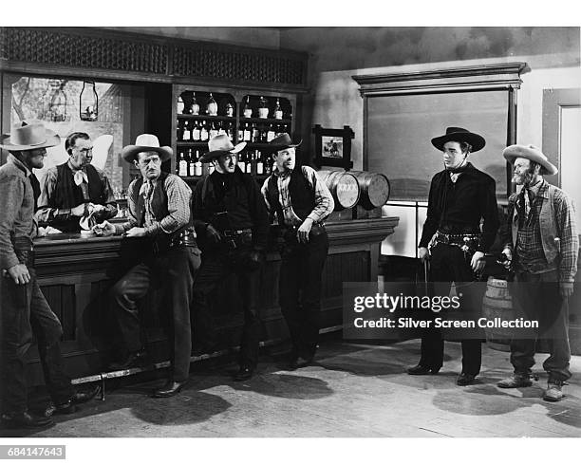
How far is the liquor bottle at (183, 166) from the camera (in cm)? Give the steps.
Edge pixels: (183, 152), (182, 177)
Actual size ≈ 21.6 cm
Apparent size = √((183 - 182)² + (177 - 152)²) = 25 px
Focal length ≈ 800 px
Distance from the camera = focal length · actual size / apparent size = 800 · 21.6 / 25 = 691.2 cm
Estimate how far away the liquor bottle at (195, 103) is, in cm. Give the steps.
Edge pixels: (194, 92), (193, 115)
Actual size ≈ 20.7 cm
Apparent size = √((194 - 193)² + (115 - 92)²) = 23 px
Distance from the camera = focal length · actual size / apparent size = 800 · 20.7 / 23 = 720.0 cm
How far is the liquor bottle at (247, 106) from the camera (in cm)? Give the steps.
Edge pixels: (247, 95), (247, 118)
Actual size ≈ 21.7 cm
Apparent size = 118 - 95 = 23 px
Distance from the camera = focal length · actual size / apparent size = 800 · 21.7 / 23 = 754.8 cm
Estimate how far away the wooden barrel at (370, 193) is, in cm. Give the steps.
Edge pixels: (350, 171), (386, 204)
Actual size ≈ 36.2 cm
Apparent size = √((386 - 350)² + (204 - 171)²) = 49 px
Distance from the camera = focal length · actual size / apparent size = 800 · 36.2 / 49 = 591.0 cm
